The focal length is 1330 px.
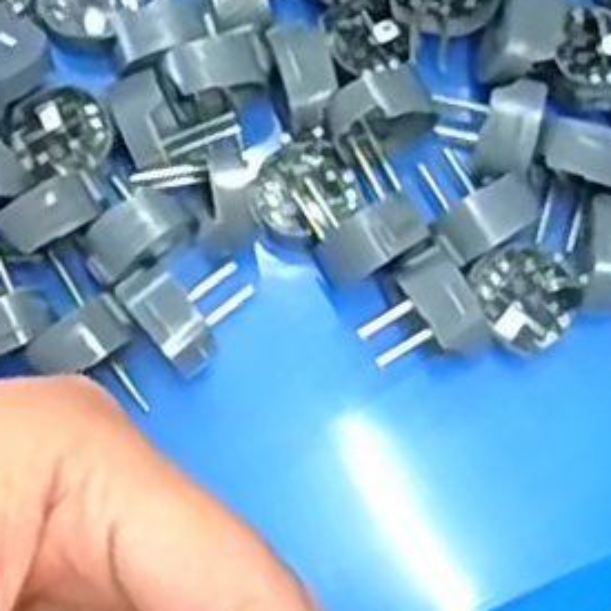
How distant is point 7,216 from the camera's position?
32.3 centimetres

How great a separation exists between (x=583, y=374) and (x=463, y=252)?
0.055 meters

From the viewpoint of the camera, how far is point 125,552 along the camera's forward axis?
0.654 feet

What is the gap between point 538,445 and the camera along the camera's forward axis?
13.72 inches

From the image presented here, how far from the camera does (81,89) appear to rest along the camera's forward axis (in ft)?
1.129

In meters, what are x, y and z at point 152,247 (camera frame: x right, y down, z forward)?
(-0.038, -0.014, 0.323)

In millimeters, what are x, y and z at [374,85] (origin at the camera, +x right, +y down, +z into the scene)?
(17, -54, 327)

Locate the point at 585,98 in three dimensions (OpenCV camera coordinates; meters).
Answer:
(0.071, -0.053, 0.341)

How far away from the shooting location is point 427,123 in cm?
34.7

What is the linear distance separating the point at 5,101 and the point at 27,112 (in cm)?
1.2

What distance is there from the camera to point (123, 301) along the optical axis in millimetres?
323

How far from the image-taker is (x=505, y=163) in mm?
325

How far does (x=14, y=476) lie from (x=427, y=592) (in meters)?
0.162

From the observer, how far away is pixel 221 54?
0.336 metres

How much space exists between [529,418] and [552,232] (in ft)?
0.163

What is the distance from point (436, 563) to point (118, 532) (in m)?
0.156

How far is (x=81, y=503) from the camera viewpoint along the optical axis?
0.201m
